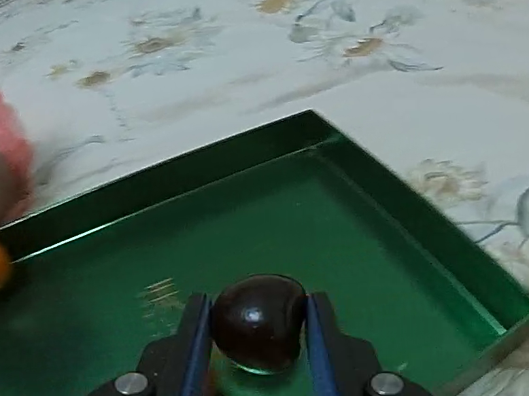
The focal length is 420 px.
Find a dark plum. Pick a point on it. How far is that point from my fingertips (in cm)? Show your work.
Where the fingertips would meet: at (260, 311), depth ≈ 12.9 cm
Dark plum: at (260, 329), depth ≈ 10.5 cm
Forward = object depth − fingertip depth = 10.5 − 12.9 = -2.4 cm
Right of the fingertips ≈ 0.0 cm
Down from the fingertips ≈ -0.2 cm
Total distance = √(forward² + right² + down²) = √((-2.4)² + 0.0² + (-0.2)²) = 2.4 cm
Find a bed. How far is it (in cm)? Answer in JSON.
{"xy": [474, 12], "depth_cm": 41.7}
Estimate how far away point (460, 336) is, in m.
0.18
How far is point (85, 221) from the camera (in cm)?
28.1
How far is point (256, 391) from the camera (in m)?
0.18
